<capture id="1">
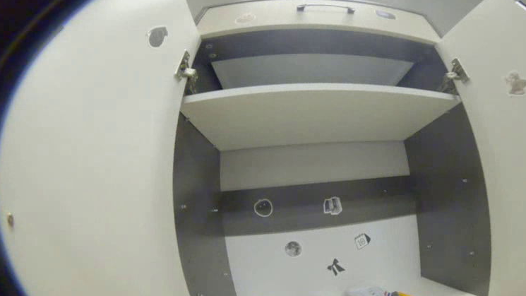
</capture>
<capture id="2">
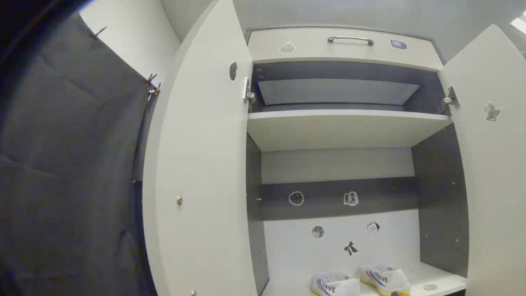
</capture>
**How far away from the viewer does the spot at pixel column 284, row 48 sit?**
In camera coordinates, the spot at pixel column 284, row 48 has a depth of 58.6 centimetres.

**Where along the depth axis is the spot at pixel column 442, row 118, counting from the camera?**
The range from the camera to the spot at pixel column 442, row 118 is 45.5 centimetres.

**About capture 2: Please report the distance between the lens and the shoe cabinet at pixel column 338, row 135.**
The distance from the camera to the shoe cabinet at pixel column 338, row 135 is 64.0 centimetres.

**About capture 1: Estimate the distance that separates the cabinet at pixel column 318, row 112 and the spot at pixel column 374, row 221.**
The cabinet at pixel column 318, row 112 and the spot at pixel column 374, row 221 are 37.5 centimetres apart.

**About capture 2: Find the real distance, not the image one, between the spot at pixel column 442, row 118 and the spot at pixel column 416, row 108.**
In the real scene, the spot at pixel column 442, row 118 and the spot at pixel column 416, row 108 are separated by 19.6 centimetres, point to point.

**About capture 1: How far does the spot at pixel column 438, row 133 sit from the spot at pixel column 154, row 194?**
Measured point to point, the spot at pixel column 154, row 194 and the spot at pixel column 438, row 133 are 57.2 centimetres apart.

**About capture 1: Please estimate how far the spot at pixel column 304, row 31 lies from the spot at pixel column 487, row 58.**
As the crow flies, the spot at pixel column 304, row 31 to the spot at pixel column 487, row 58 is 37.3 centimetres.

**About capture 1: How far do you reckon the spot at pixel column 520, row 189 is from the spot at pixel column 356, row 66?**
The straight-line distance between the spot at pixel column 520, row 189 and the spot at pixel column 356, row 66 is 50.6 centimetres.

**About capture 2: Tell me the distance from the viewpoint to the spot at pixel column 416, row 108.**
Measured from the camera, the spot at pixel column 416, row 108 is 63.2 centimetres away.

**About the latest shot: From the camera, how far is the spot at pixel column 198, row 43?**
Along the camera's viewing axis, the spot at pixel column 198, row 43 is 25.6 centimetres out.

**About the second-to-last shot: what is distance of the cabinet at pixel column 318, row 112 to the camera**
The camera's distance to the cabinet at pixel column 318, row 112 comes out to 45.3 centimetres.

